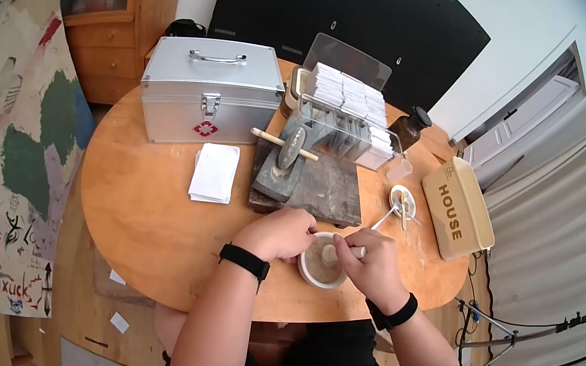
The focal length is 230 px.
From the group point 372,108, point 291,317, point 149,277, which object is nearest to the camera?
point 149,277

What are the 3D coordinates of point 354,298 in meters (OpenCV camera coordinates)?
(0.123, 0.227, 0.407)

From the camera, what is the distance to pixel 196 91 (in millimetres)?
320

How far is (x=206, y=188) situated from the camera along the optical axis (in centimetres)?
37.0

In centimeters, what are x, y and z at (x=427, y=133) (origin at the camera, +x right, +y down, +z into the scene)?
(108.7, -41.5, 163.5)

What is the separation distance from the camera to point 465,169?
1.939 ft

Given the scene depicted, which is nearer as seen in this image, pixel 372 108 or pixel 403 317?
pixel 403 317

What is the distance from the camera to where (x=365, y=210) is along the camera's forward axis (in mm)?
529

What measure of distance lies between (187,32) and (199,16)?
10.1cm

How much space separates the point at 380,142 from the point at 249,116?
0.33 m

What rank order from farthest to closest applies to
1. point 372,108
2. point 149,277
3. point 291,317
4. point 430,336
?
point 372,108 → point 291,317 → point 149,277 → point 430,336

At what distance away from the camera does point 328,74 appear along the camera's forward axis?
543 millimetres

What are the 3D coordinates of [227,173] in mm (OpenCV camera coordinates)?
(-110, -17, 379)

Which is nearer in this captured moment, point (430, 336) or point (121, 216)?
point (430, 336)

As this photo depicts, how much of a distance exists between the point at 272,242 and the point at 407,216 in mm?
428

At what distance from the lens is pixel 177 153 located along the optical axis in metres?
0.41

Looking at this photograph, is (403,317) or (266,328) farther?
(266,328)

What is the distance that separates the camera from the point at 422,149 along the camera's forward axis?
816mm

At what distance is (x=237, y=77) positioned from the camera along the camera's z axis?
1.116 feet

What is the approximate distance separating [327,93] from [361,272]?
1.282 ft

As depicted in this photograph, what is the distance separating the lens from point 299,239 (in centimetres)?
31.3

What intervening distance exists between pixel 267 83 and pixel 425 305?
0.62 metres

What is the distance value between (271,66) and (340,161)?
0.25 m
